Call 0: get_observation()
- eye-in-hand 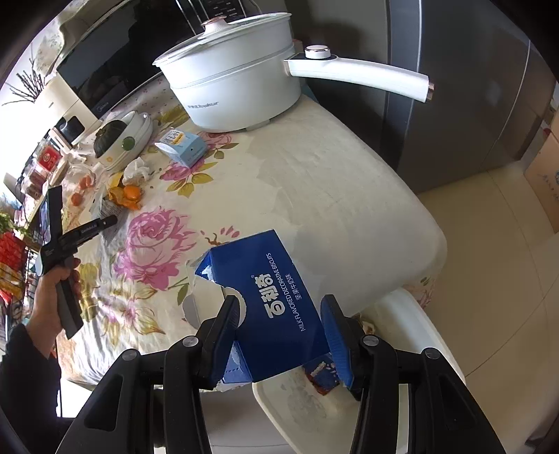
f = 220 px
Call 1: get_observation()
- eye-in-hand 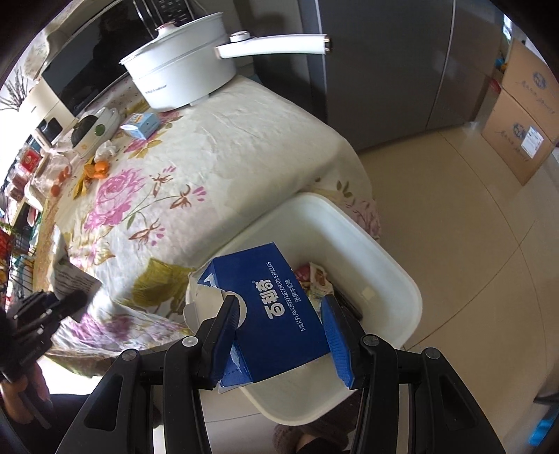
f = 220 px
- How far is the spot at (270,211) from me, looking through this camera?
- Approx. 254 mm
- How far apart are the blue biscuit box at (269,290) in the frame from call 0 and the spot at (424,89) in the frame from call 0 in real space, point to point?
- Approx. 285 mm
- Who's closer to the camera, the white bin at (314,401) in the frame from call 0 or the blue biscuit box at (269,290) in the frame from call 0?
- The blue biscuit box
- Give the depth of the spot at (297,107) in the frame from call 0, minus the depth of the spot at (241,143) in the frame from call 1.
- 60 mm
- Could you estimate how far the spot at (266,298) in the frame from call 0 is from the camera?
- Approx. 127 mm
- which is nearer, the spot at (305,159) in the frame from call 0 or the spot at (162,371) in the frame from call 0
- The spot at (162,371) in the frame from call 0
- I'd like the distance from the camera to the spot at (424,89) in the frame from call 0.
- Approx. 165 mm
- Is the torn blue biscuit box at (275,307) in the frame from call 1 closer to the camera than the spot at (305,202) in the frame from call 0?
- Yes
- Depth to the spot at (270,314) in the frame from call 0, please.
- Approx. 122 mm
